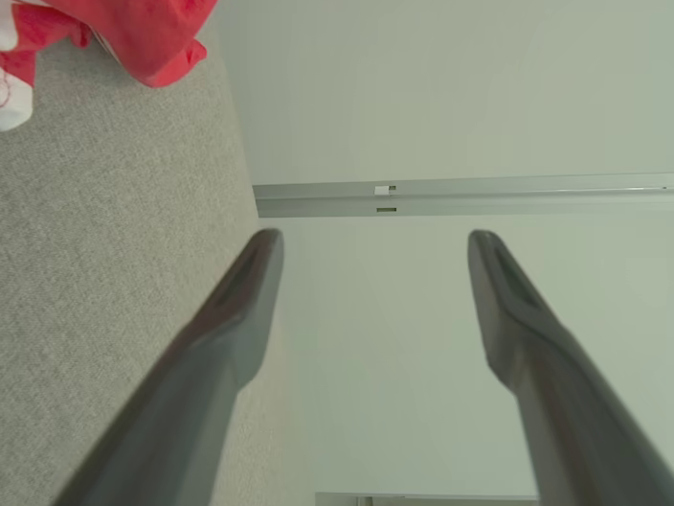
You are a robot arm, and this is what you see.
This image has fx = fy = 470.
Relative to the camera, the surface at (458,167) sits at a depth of 75.0 centimeters.
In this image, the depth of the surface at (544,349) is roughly 7.7 centimeters.
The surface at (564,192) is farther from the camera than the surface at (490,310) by 65.0 centimeters.
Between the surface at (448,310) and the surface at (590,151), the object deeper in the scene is the surface at (448,310).
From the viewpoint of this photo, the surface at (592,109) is 66.5 centimeters away.
